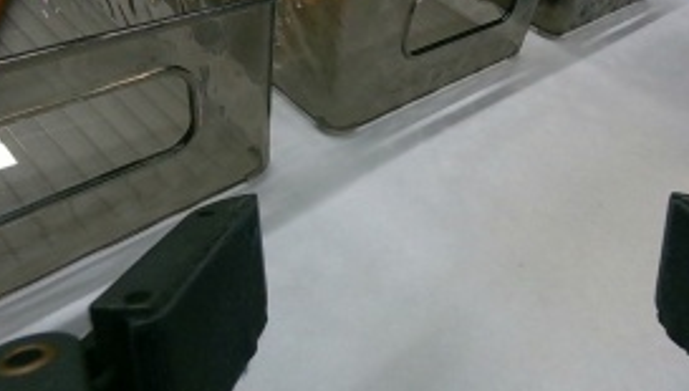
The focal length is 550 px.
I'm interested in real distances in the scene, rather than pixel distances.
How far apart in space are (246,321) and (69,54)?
0.09 meters

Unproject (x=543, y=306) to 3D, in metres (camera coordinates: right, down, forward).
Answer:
(0.073, 0.041, 0.192)

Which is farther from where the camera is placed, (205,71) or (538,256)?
(538,256)

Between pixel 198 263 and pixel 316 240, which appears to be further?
pixel 316 240

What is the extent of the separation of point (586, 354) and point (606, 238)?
0.06 meters

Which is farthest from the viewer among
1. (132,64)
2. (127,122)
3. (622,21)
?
(622,21)

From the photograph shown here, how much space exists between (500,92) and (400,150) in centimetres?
8.2

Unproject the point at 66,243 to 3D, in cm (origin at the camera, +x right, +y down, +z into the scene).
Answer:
(-8.3, 1.5, 17.9)

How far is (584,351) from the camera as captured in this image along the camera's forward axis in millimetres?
181

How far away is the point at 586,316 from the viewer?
7.51 inches

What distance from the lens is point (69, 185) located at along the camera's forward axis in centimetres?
20.4

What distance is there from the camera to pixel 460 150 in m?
0.25

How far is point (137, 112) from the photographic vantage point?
9.22 inches

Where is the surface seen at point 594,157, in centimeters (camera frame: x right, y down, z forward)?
(12.4, -1.9, 25.8)

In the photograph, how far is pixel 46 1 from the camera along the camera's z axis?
11.48 inches

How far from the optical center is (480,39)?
0.28m

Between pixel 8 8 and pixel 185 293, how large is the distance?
0.893ft

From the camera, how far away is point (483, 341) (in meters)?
0.18

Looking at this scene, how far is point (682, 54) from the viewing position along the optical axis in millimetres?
351

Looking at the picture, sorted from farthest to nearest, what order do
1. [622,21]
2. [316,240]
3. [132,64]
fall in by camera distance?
[622,21]
[316,240]
[132,64]

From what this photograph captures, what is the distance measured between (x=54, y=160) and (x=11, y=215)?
2.24 inches

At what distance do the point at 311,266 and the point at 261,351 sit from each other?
36 mm
